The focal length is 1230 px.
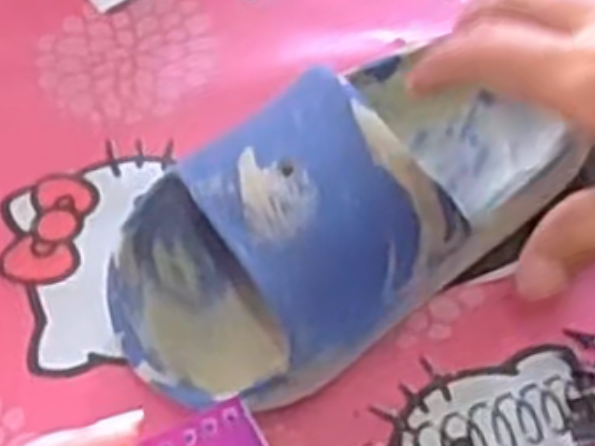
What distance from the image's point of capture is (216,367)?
1.243 ft

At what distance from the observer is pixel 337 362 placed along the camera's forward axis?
1.206 feet

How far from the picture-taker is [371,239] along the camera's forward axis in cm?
36.3

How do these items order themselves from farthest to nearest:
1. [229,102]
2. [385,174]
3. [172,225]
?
[229,102] → [172,225] → [385,174]

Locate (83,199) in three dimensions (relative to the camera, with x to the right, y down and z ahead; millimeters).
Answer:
(-74, -8, 425)

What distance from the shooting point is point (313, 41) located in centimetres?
46.1

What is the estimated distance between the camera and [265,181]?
1.220 feet

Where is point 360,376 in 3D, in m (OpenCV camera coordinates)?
(0.020, 0.048, 0.387)

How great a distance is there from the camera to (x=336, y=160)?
365 mm

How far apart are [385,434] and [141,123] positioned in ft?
0.475

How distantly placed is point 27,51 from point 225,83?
0.078m

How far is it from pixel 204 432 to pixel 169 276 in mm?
74

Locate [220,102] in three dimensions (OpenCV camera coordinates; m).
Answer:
(-0.028, -0.044, 0.445)

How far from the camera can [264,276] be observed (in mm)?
363

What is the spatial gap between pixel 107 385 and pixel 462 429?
4.35 inches

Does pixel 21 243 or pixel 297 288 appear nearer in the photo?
pixel 297 288

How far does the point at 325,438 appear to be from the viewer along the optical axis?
0.377 meters

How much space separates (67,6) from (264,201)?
0.494 ft

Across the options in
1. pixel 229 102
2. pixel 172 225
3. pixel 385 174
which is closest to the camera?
pixel 385 174

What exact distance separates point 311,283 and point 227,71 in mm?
122

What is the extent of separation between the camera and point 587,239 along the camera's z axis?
0.359 m

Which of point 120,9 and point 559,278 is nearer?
point 559,278

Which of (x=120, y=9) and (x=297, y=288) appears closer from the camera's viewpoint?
(x=297, y=288)
